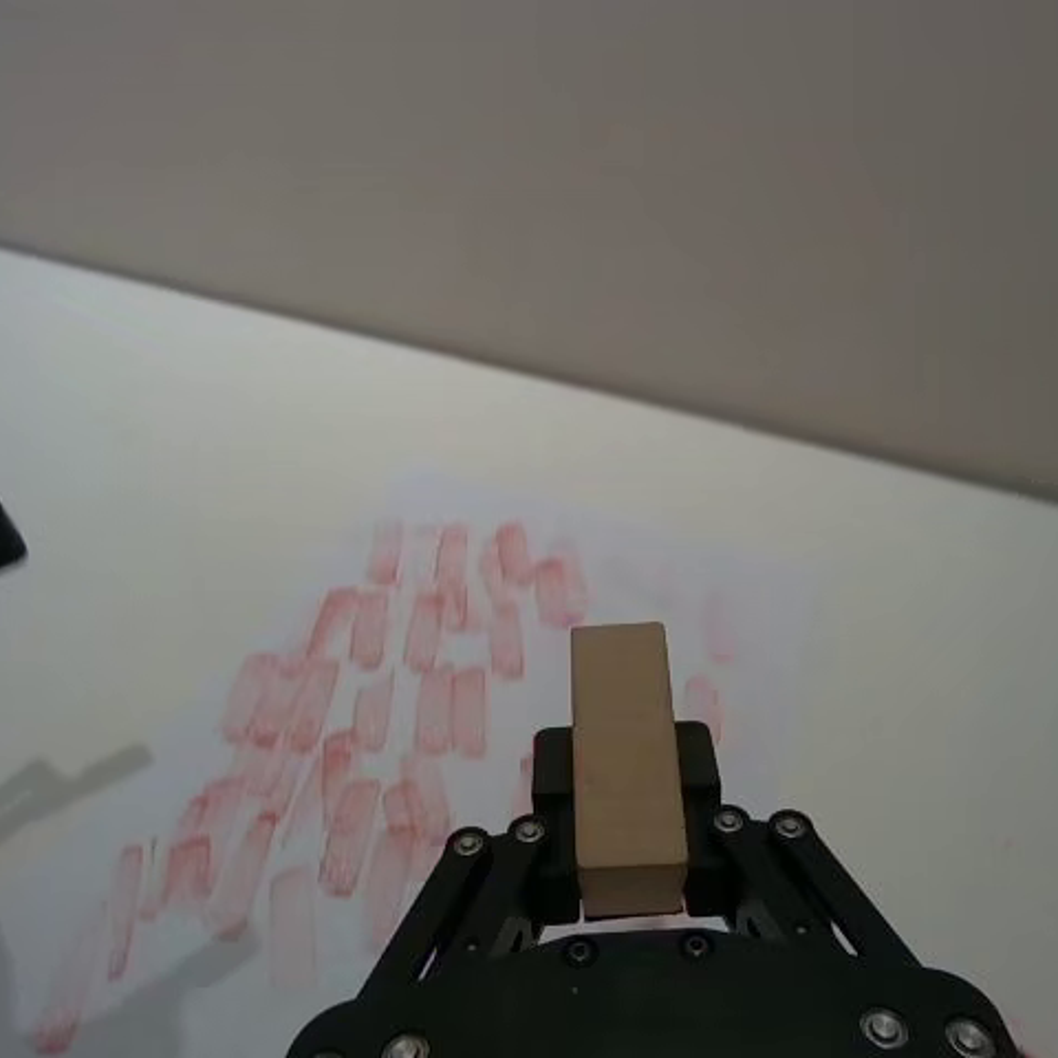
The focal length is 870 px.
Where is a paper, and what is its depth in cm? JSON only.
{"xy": [228, 898], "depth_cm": 26.8}
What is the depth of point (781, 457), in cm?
44.0
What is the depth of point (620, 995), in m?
0.103
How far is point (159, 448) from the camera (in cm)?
42.1
